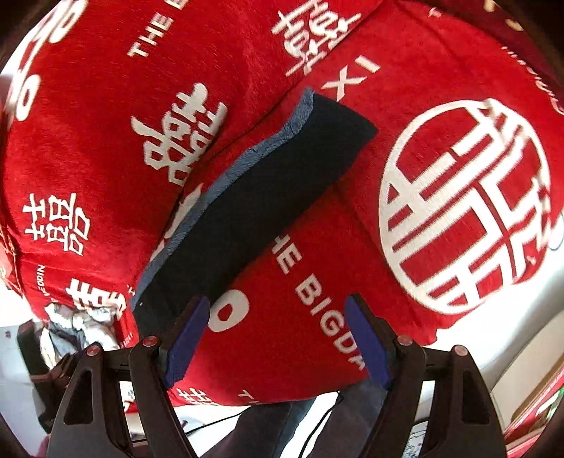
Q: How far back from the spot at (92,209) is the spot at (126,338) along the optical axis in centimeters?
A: 35.5 cm
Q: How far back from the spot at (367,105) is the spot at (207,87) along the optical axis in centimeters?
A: 4.4 cm
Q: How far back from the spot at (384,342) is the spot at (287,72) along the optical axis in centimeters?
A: 21.9 cm
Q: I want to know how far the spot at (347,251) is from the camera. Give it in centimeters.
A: 28.3 cm
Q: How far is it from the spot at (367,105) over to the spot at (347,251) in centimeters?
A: 21.6 cm
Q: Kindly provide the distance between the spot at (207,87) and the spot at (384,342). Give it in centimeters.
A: 41.6 cm
